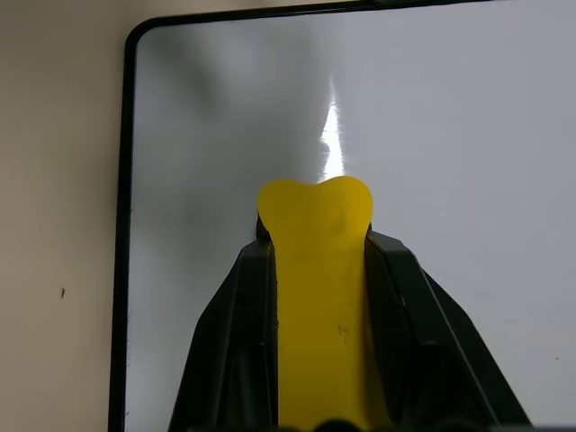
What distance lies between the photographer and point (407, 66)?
5.38 inches

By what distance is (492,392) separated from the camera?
0.185ft

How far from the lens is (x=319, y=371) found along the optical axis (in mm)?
81

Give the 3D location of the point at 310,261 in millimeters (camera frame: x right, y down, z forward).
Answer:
(7, 12, 91)

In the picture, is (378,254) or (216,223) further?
(216,223)

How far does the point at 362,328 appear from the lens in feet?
0.28

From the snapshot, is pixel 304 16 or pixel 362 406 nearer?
pixel 362 406

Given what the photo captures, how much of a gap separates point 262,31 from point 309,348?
0.392ft

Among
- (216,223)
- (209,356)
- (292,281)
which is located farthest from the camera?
(216,223)

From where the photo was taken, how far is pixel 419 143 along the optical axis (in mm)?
129

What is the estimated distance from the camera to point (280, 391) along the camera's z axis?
0.258ft

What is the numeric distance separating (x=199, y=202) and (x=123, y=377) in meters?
0.06

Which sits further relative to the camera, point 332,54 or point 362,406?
point 332,54

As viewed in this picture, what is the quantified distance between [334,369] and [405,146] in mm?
84

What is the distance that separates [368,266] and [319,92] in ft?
0.25

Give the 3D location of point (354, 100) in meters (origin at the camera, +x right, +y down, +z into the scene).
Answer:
(0.027, -0.044, 0.134)

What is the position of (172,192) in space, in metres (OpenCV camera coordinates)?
(-0.039, -0.008, 0.125)

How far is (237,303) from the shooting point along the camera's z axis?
2.69 inches

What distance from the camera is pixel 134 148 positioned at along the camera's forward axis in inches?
5.09

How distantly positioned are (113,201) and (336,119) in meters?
0.09

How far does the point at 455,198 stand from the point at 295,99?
0.07m

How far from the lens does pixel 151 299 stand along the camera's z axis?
11.7 cm

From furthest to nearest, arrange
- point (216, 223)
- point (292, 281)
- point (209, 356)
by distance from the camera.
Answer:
point (216, 223) → point (292, 281) → point (209, 356)
